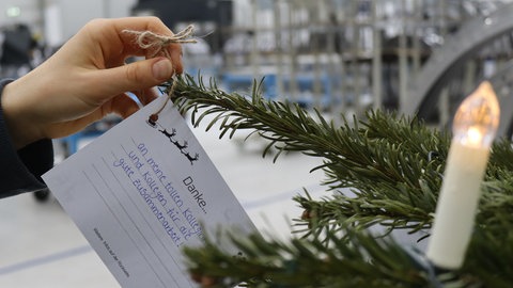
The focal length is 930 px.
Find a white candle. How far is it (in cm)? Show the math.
Pixel: (463, 178)
Edges: (444, 266), (486, 82)
Apparent span = sqrt((486 - 444)^2 + (266 - 82)^2) = 189 px
Real span: about 10.3 cm
Depth = focal length * real span / apparent span = 930 * 10.3 / 189 = 50.7 cm
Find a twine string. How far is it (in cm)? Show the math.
Pixel: (161, 49)
Edges: (154, 125), (161, 34)
Apparent span = sqrt((161 - 154)^2 + (125 - 34)^2) = 91 px
Real span: about 8.4 cm
Depth = focal length * real span / apparent span = 930 * 8.4 / 91 = 85.8 cm
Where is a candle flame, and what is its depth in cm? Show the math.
Pixel: (478, 117)
Edges: (468, 145), (488, 82)
Apparent span = sqrt((488 - 468)^2 + (145 - 82)^2) = 66 px
Real span: about 3.8 cm
Depth = focal length * real span / apparent span = 930 * 3.8 / 66 = 53.5 cm
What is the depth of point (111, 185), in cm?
80.5
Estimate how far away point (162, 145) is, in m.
0.818
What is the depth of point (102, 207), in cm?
80.3
